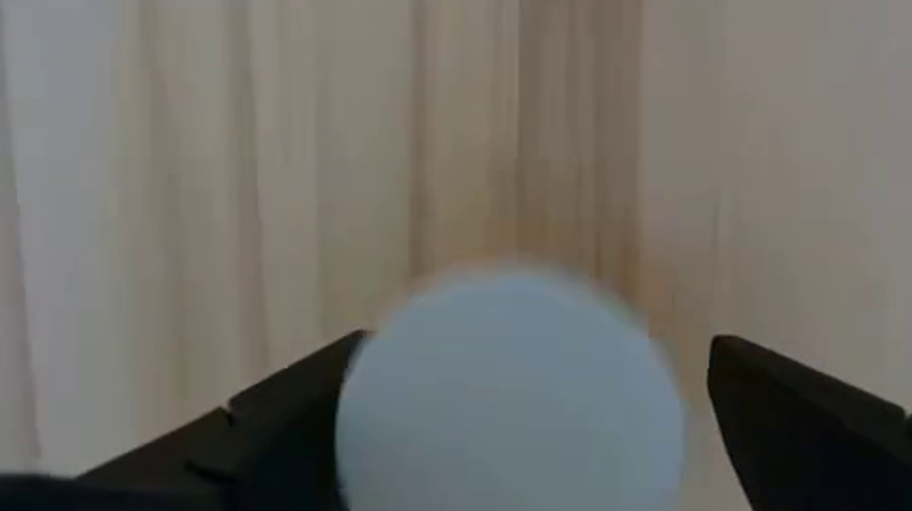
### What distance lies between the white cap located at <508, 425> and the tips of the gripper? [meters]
0.04 m

